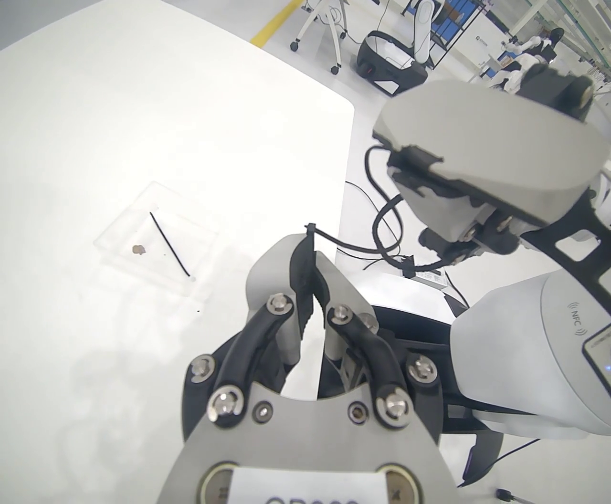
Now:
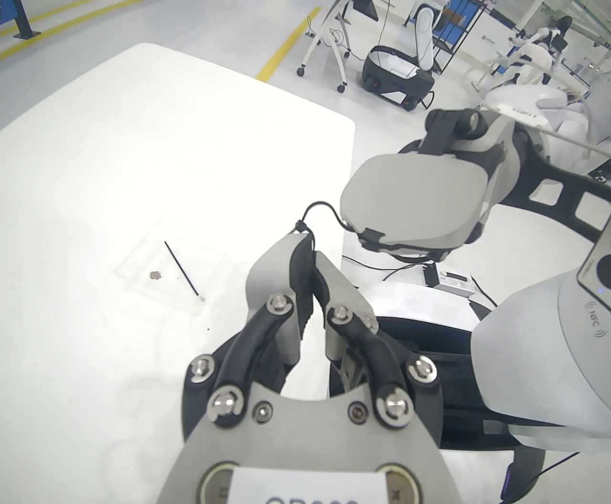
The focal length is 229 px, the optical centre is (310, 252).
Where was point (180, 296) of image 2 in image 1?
[167, 274]
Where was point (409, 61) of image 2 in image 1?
[405, 51]
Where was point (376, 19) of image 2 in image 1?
[377, 2]
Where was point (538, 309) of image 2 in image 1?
[521, 305]
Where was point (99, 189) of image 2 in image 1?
[73, 147]
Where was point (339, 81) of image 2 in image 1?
[334, 62]
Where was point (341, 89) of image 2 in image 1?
[334, 71]
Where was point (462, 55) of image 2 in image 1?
[455, 53]
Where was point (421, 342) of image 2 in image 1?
[399, 330]
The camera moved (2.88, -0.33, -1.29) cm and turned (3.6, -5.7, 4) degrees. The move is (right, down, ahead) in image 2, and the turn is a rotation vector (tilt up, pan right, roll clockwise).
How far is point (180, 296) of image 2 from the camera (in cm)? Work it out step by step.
Match in image 1: (167, 274)
Lens distortion: small
Without the rotation = (167, 274) rotated by (-3.6, 5.7, -4) degrees = (198, 296)
Shift in x = 198 - 180 = 18 px
Pixels from centre = 198 - 310 = -112 px
Depth = (focal length * move right - pixels from centre * move ahead) / shift = (229 * 2.88 - (-112) * (-1.29)) / 18 = (659.52 - 144.48) / 18 = 515.04 / 18 = 28.6 cm
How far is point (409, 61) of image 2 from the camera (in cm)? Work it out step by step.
Match in image 1: (405, 51)
Lens distortion: too large to triangulate
Depth ~ 213.7 cm
